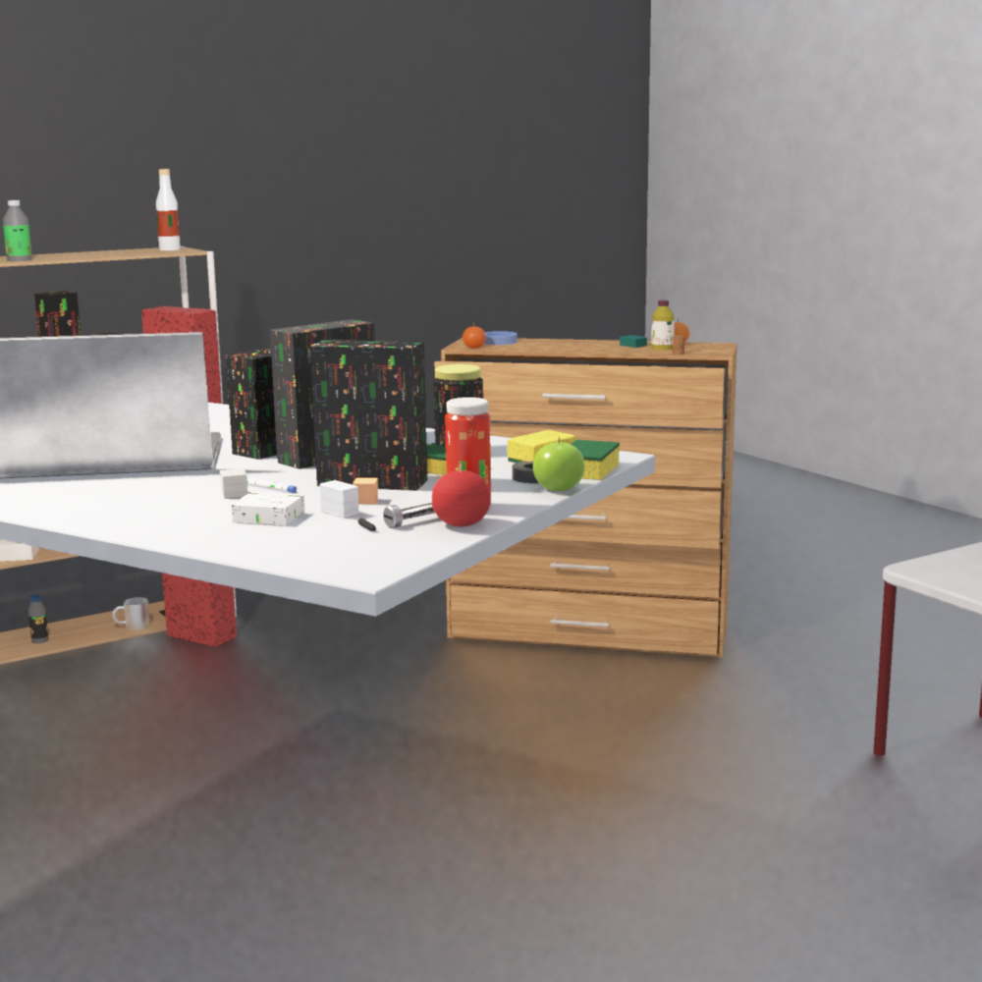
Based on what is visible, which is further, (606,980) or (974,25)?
(974,25)

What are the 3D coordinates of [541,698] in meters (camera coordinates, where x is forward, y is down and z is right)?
(3.550, 0.545, 0.133)

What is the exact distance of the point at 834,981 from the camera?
2.356 metres

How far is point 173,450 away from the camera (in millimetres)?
2125

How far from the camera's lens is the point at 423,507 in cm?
183.8

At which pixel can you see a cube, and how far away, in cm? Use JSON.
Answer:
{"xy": [234, 483], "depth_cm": 196.8}

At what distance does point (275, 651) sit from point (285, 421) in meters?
1.869

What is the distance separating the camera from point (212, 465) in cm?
215.0

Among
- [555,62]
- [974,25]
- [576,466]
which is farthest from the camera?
[555,62]

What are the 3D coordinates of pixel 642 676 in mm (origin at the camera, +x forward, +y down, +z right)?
(3689, 505, 414)

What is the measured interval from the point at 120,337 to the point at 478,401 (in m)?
0.582

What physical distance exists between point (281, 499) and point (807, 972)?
1299 millimetres

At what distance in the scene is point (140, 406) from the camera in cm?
209.0

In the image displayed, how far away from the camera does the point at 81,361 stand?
2051 mm

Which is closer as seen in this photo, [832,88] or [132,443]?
[132,443]

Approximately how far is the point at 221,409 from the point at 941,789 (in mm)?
1793

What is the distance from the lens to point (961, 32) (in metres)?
4.899

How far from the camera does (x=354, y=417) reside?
1.993m

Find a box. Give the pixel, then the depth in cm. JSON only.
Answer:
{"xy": [369, 412], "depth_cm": 198.7}
